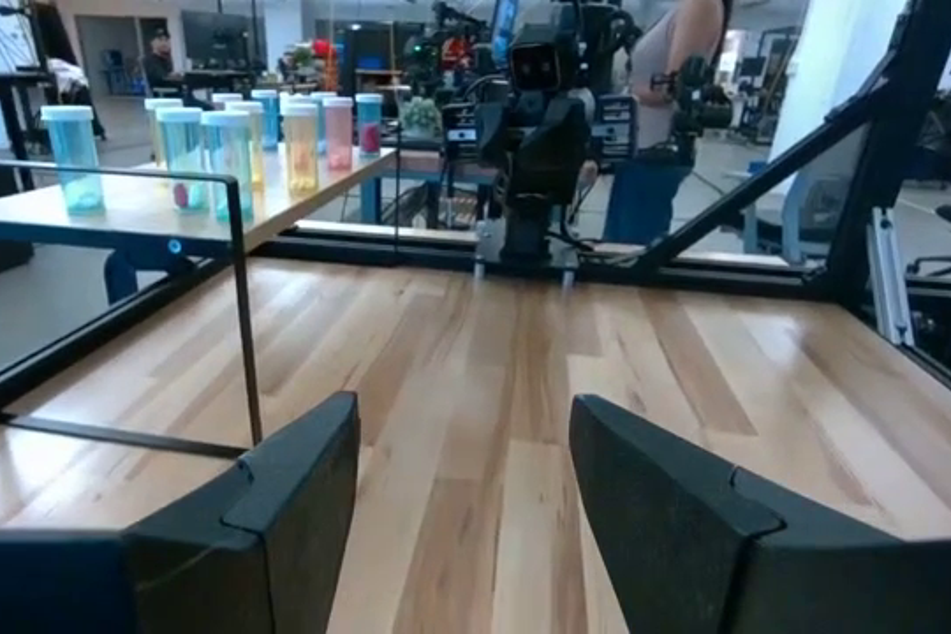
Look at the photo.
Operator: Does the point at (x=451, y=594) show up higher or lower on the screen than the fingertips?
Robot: In the shot, the point at (x=451, y=594) appears lower than the fingertips.
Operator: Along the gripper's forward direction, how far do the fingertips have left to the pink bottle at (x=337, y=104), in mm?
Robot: About 434 millimetres.
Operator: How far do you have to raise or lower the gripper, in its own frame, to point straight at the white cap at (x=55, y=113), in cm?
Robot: Go 5.7 centimetres up.
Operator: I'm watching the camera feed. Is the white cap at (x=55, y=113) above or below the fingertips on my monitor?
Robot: The white cap at (x=55, y=113) appears above the fingertips in the picture.
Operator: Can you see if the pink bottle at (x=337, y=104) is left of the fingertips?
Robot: yes
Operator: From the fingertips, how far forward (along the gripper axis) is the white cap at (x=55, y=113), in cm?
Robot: The white cap at (x=55, y=113): 24.6 centimetres.
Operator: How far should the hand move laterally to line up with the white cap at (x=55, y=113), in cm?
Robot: Close to 22.2 centimetres to the left.
